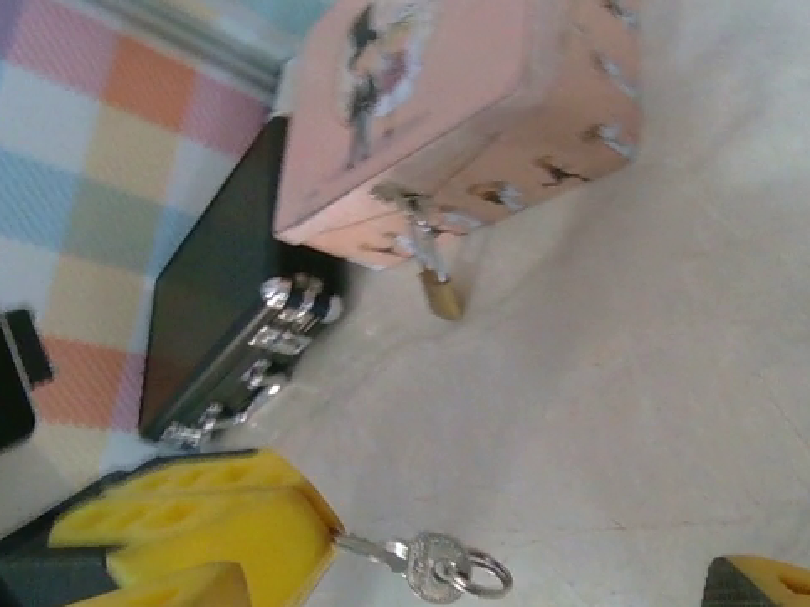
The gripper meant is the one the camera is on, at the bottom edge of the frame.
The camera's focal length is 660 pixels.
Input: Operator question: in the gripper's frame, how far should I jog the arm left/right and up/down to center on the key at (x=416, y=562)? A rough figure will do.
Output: left by 1 centimeter, down by 3 centimeters
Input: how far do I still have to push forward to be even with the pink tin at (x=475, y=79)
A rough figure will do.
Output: 28 centimeters
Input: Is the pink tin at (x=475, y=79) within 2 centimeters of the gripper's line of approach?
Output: nope
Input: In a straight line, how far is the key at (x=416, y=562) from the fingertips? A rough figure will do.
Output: 4 centimeters
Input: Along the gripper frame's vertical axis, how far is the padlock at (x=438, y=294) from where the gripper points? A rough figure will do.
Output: down by 8 centimeters
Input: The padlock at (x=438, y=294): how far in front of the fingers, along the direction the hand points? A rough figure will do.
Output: 32 centimeters
